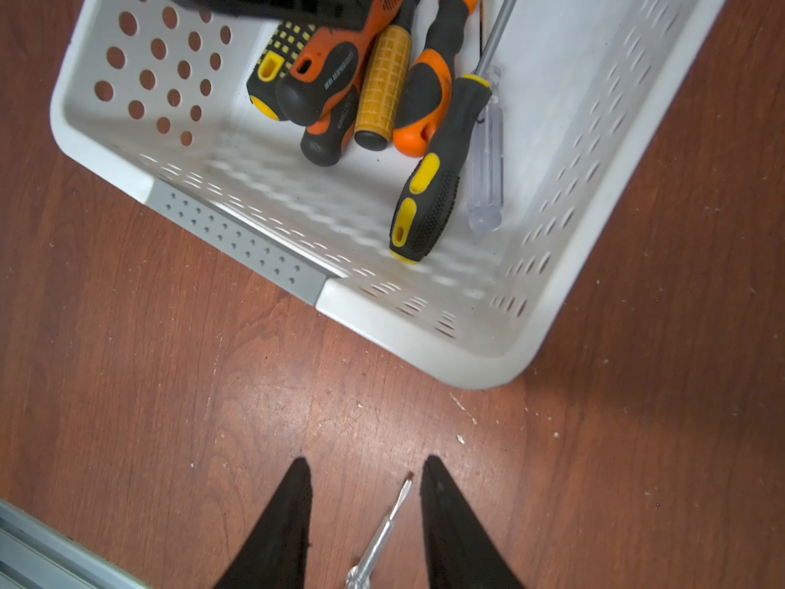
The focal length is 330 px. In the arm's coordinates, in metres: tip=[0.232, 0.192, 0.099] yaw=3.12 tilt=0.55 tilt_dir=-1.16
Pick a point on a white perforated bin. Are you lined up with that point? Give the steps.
White perforated bin: pixel (595, 60)
Where the gripper would land: (404, 388)
Error right in the picture: about 0.096 m
Error up in the picture: about 0.157 m
Picture right, in the arm's axes = (cos(yaw), sin(yaw)) = (cos(3.12), sin(3.12)) = (-1.000, 0.022)
Picture up, in the arm's axes = (-sin(yaw), cos(yaw)) = (-0.022, -1.000)
Move = error right * picture right + error up * picture up = 0.096 * (-1.000, 0.022) + 0.157 * (-0.022, -1.000) = (-0.099, -0.155) m
Goal = tip + move = (0.232, 0.192) + (-0.099, -0.155) = (0.133, 0.037) m
Length of the move = sqrt((-0.099)^2 + (-0.155)^2) = 0.184 m
Lined up (within 0.02 m)? 0.184 >= 0.02, so no
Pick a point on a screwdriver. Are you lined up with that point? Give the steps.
Screwdriver: pixel (429, 84)
Where the gripper would land: (404, 388)
Error right in the picture: about 0.016 m
Error up in the picture: about 0.142 m
Picture right, in the arm's axes = (cos(yaw), sin(yaw)) = (cos(3.12), sin(3.12)) = (-1.000, 0.022)
Picture up, in the arm's axes = (-sin(yaw), cos(yaw)) = (-0.022, -1.000)
Move = error right * picture right + error up * picture up = 0.016 * (-1.000, 0.022) + 0.142 * (-0.022, -1.000) = (-0.019, -0.142) m
Goal = tip + move = (0.232, 0.192) + (-0.019, -0.142) = (0.213, 0.050) m
Length of the move = sqrt((-0.019)^2 + (-0.142)^2) = 0.143 m
Lined up (within 0.02 m)? 0.143 >= 0.02, so no
